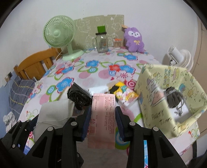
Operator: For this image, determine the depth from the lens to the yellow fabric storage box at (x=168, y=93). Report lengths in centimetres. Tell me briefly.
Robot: Looks like 17 cm.
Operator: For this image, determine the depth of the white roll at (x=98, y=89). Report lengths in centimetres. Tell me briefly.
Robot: Looks like 23 cm.
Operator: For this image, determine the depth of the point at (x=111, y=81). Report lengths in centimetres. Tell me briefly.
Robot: Looks like 28 cm.
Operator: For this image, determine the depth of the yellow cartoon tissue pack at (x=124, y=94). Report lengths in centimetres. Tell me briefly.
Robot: Looks like 20 cm.
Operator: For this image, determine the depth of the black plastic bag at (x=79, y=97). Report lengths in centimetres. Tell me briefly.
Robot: Looks like 12 cm.
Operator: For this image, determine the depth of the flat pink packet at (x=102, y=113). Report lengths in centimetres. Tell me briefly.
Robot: Looks like 12 cm.
